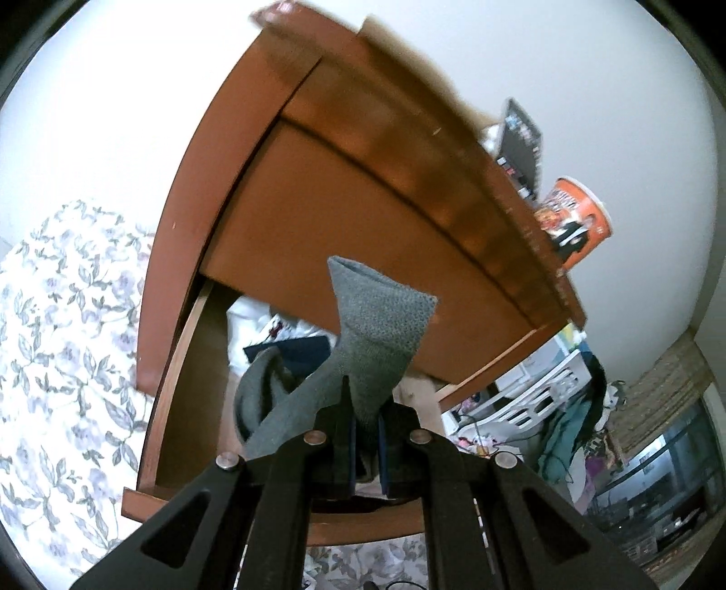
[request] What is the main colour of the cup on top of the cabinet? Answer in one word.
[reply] Orange
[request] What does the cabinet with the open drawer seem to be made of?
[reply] It seems to be made of wood.
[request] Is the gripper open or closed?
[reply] The gripper is closed on a piece of cloth.
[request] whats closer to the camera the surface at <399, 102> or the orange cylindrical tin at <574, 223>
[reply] the surface at <399, 102>
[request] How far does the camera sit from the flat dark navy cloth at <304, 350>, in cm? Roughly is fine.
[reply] 31 cm
